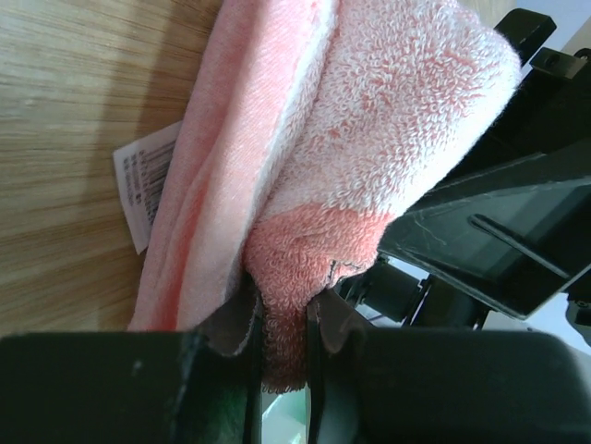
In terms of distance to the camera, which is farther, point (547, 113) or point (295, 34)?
point (547, 113)

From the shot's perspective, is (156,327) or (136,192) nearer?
(136,192)

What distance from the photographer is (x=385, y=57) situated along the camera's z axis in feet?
0.323

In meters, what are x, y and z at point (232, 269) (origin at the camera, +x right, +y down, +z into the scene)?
(-0.019, 0.013, 0.108)

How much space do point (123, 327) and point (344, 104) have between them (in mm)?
95

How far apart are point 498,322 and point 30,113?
45.1 cm

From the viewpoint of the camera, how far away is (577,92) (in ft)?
0.486

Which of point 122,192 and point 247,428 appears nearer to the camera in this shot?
point 247,428

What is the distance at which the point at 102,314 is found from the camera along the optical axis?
100 mm

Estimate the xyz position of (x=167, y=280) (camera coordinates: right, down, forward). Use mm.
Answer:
(-39, 17, 109)

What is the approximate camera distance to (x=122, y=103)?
75 millimetres

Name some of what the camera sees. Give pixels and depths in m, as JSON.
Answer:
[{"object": "white care label", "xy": [143, 190], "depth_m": 0.093}]

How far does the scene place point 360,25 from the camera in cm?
9.9

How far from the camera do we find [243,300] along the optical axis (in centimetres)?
9.9

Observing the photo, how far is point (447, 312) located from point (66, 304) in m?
0.396

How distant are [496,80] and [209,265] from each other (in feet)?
0.306

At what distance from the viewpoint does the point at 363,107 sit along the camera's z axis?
0.103m

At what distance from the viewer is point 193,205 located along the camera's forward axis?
0.104 meters
